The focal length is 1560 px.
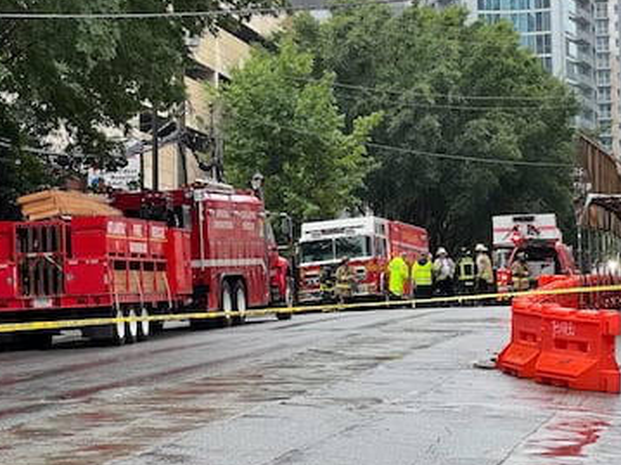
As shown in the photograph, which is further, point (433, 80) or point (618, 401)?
point (433, 80)

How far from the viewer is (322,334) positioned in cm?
2881

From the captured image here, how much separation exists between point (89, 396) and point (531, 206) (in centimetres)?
5915

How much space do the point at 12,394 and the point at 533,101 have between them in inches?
2308

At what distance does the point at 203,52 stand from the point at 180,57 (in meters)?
36.5

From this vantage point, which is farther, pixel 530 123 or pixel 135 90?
pixel 530 123

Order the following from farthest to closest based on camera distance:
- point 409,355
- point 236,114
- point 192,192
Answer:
point 236,114, point 192,192, point 409,355

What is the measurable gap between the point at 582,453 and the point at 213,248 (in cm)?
2230

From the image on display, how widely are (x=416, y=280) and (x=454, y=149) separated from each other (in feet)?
71.3

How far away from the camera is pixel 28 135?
1565 inches

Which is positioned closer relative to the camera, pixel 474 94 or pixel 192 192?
pixel 192 192

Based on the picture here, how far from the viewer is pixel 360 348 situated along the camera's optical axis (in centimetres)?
2432

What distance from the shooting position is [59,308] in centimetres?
2757

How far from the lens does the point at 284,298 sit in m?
42.6

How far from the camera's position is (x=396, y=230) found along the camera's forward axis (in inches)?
2140

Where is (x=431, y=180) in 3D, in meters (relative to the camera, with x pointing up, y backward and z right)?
(2.32, -70.00, 5.42)

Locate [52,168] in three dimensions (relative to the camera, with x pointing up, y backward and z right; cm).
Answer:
(171, -4167, -690)

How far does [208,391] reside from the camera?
56.6 feet

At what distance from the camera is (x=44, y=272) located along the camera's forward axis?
27.7 m

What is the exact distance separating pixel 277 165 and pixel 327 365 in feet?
134

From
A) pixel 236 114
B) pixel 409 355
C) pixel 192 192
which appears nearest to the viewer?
pixel 409 355

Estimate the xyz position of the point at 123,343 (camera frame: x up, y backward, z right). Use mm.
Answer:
(-2020, -28582, -3412)

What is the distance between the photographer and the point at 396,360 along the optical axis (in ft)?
71.5
